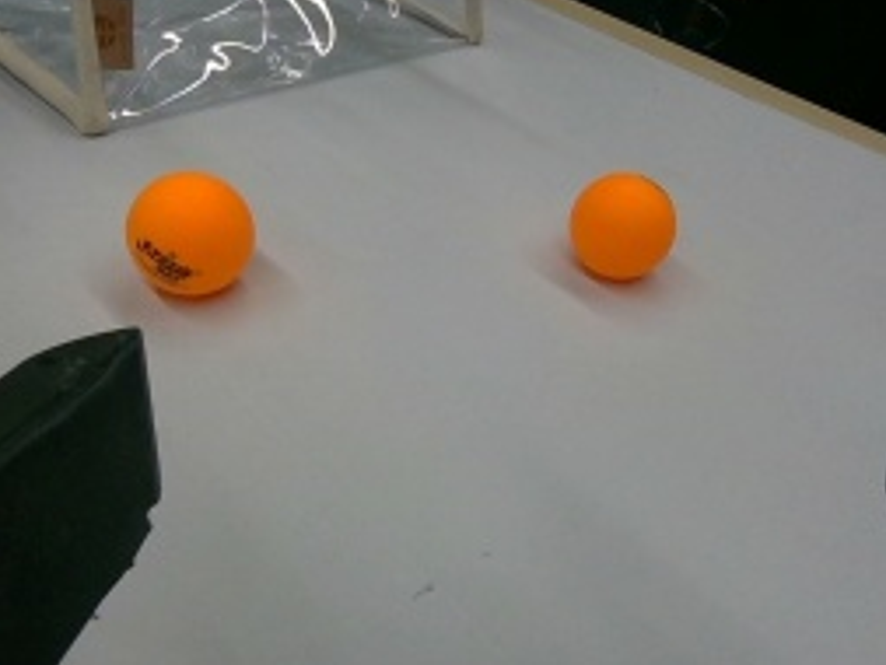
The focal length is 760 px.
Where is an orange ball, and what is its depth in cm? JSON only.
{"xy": [187, 229], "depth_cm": 23.2}
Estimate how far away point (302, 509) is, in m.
0.198
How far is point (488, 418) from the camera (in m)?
0.232
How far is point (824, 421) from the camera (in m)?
0.251
